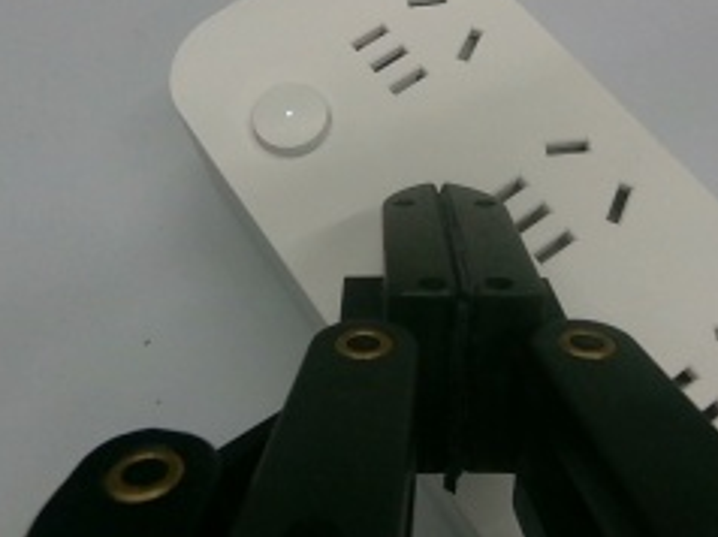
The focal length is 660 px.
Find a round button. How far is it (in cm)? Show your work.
Position in the image: (291, 110)
Edges: (251, 120), (327, 120)
Span in the image = 327 - 251 = 76 px
Real span: about 1.4 cm
Depth = focal length * real span / span in the image = 660 * 1.4 / 76 = 12.2 cm
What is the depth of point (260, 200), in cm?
11.7
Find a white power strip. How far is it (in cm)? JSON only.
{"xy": [375, 79], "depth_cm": 12.4}
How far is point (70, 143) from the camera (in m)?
0.16
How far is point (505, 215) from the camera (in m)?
0.10
